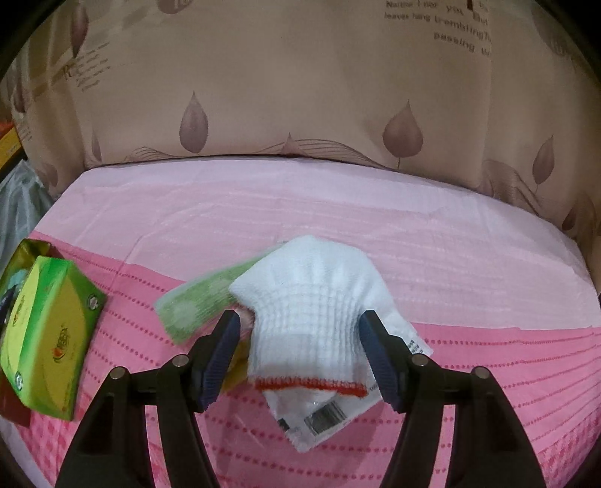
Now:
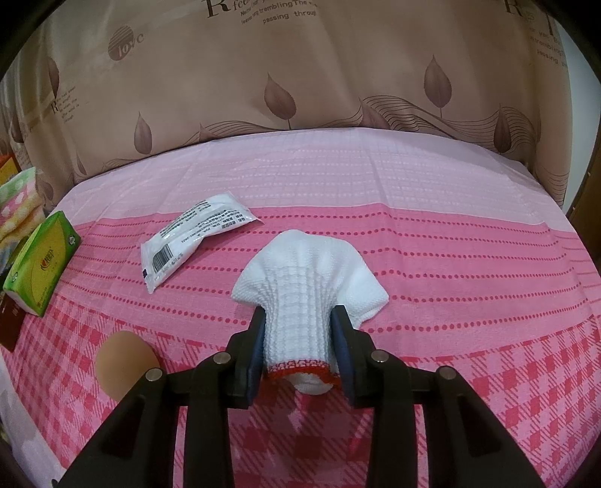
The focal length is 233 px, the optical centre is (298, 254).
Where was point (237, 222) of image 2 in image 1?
hidden
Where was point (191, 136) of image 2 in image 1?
[267, 146]
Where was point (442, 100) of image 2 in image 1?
[541, 177]
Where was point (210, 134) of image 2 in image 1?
[299, 151]
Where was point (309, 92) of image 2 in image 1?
[443, 140]
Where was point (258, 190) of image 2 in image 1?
[412, 291]
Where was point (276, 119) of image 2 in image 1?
[387, 153]
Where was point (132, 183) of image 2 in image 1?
[180, 202]
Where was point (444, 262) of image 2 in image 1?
[541, 385]
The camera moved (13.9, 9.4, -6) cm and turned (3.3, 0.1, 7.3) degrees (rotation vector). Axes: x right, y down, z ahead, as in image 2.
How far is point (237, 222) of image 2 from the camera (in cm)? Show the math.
Match in image 1: hidden, so can't triangulate
Estimated depth ~ 18.4 cm
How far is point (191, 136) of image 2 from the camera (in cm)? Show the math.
Match in image 1: (267, 146)
Lens distortion: too large to triangulate
Estimated depth ~ 35.5 cm
